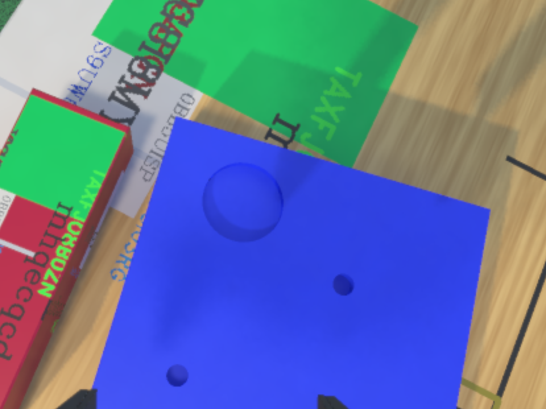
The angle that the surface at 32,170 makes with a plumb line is 90 deg.
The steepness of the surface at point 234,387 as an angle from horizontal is 0 deg.
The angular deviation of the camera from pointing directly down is 17 deg.
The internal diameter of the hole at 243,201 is 1 inch.
